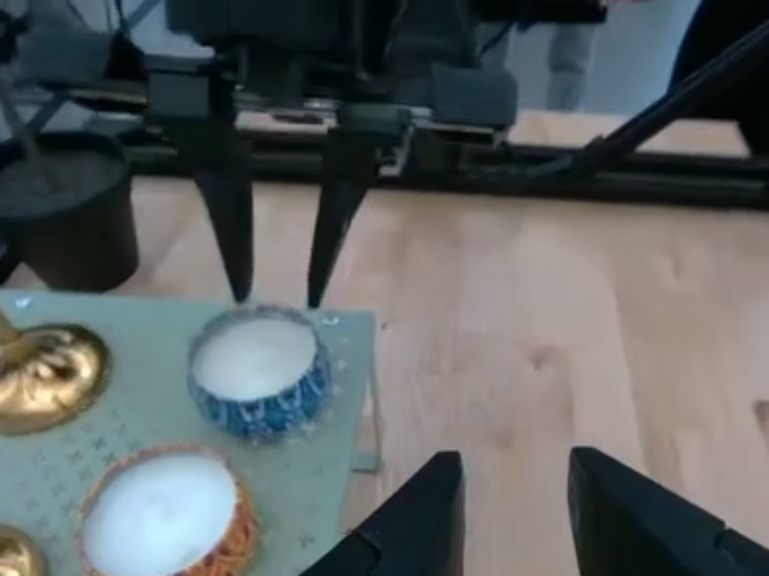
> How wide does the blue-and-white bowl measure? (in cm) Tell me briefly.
6.1 cm or so.
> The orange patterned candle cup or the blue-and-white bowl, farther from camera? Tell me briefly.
The blue-and-white bowl, by depth.
